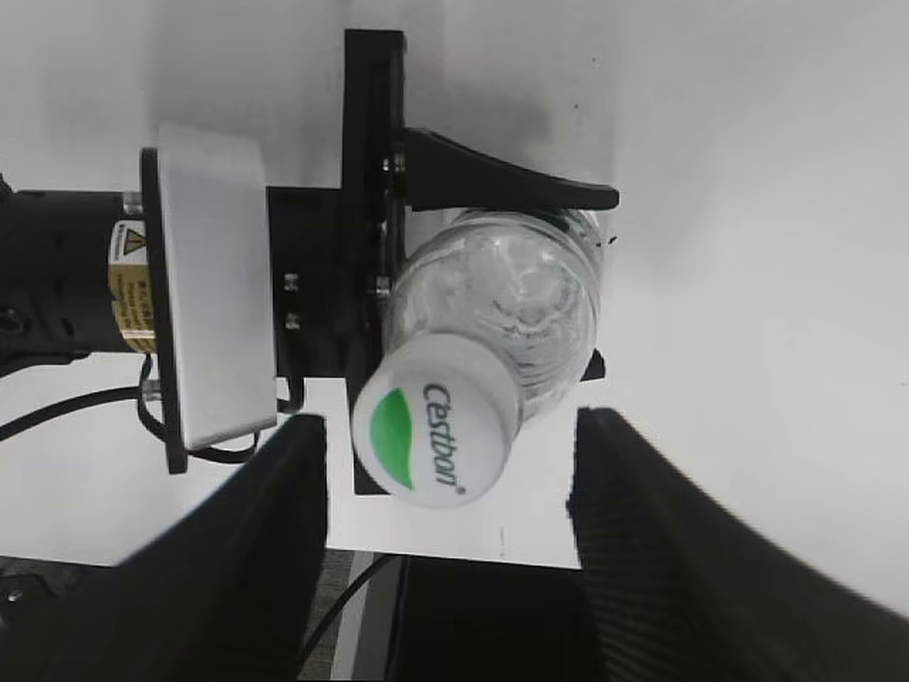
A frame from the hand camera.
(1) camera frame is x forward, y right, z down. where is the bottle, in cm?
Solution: (18.2, 0.9, -0.2)
